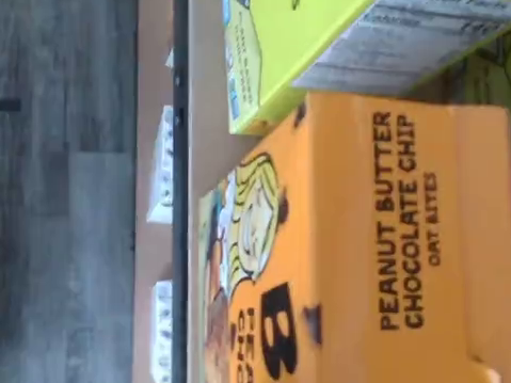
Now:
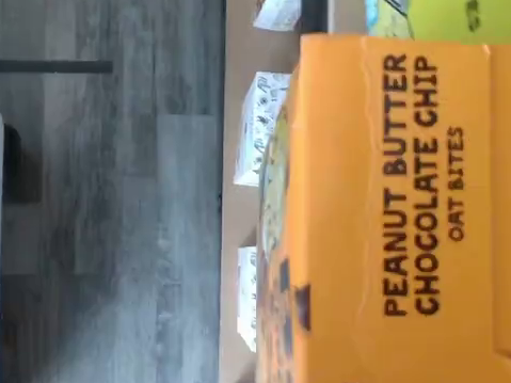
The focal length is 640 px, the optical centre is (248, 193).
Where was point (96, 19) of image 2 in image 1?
[5, 57]
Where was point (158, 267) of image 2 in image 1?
[68, 310]
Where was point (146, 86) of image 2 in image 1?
[57, 124]
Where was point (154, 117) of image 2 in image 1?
[65, 155]
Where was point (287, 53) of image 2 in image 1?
hidden
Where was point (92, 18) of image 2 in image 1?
[0, 56]
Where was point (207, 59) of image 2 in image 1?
[120, 97]
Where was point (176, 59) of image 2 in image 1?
[88, 97]
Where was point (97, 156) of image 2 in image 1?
[4, 195]
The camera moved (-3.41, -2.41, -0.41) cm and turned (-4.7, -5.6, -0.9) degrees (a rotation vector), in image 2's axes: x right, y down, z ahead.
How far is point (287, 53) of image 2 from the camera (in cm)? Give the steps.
Same point in image 1: hidden, so can't triangulate
Depth by eye ≈ 95.4 cm
